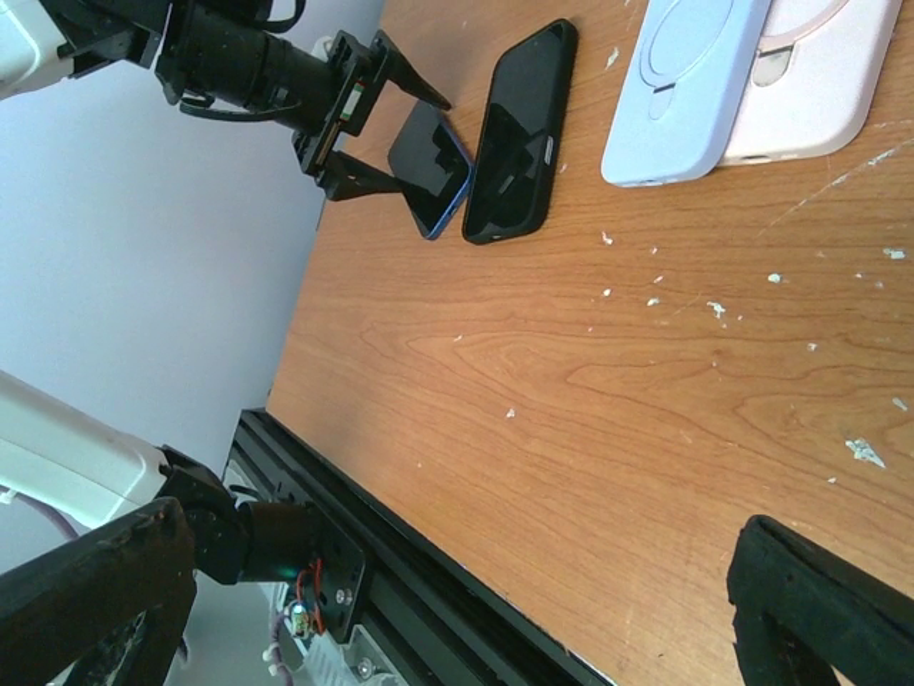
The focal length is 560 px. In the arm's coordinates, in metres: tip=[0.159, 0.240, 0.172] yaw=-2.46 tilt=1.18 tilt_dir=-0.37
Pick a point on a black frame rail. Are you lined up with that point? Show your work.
Black frame rail: pixel (429, 572)
Where the gripper would land if lowered straight down: (841, 565)
Error right in the image ≈ -0.240 m
Error up in the image ≈ 0.008 m
Image right, in the arm's axes = (cos(yaw), sin(yaw)) = (cos(-2.46), sin(-2.46)) = (-0.777, -0.630)
Image up, in the arm's axes = (-sin(yaw), cos(yaw)) = (0.630, -0.777)
Move = error right × image right + error up × image up = -0.240 × (-0.777, -0.630) + 0.008 × (0.630, -0.777) = (0.192, 0.145) m
Target = tip + move = (0.159, 0.240) + (0.192, 0.145) = (0.351, 0.385) m
Length of the move = √(0.192² + 0.145²) = 0.241 m
Lined up (within 0.02 m)? 0.241 ≥ 0.02, so no
